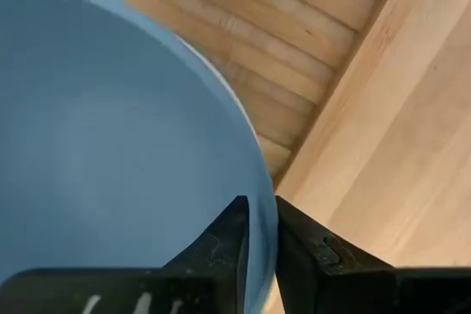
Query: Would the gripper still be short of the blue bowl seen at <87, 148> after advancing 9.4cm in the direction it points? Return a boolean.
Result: False
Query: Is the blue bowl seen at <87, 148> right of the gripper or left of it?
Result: Left.
